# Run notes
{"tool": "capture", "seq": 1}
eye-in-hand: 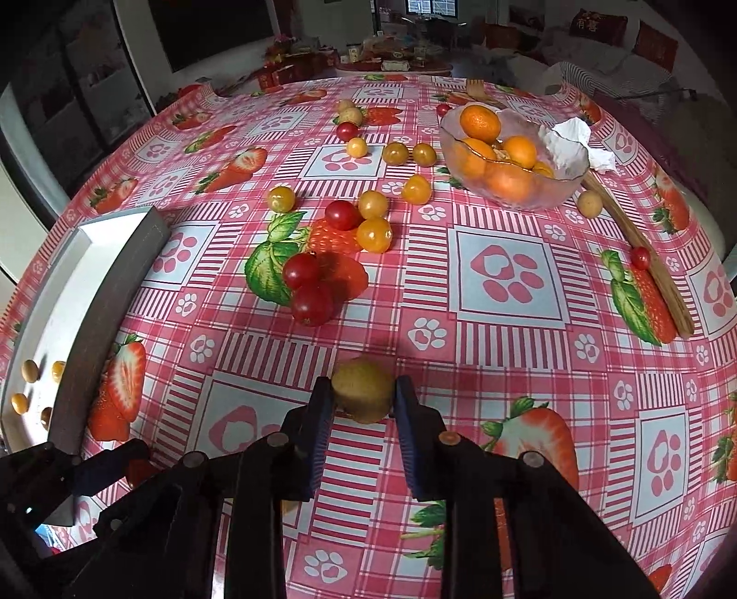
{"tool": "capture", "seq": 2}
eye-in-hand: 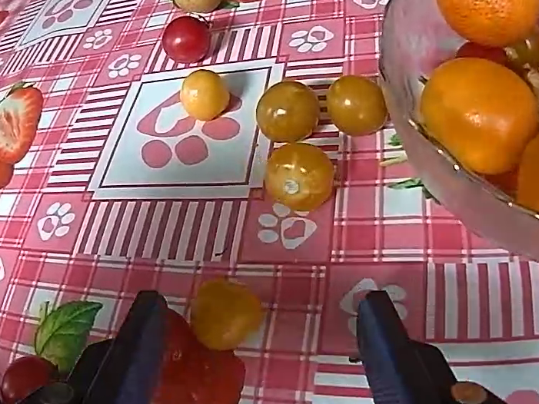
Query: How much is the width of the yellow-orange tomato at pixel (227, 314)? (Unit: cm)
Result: 2.0 cm
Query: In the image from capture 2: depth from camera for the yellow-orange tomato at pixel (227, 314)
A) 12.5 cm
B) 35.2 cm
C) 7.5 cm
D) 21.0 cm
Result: A) 12.5 cm
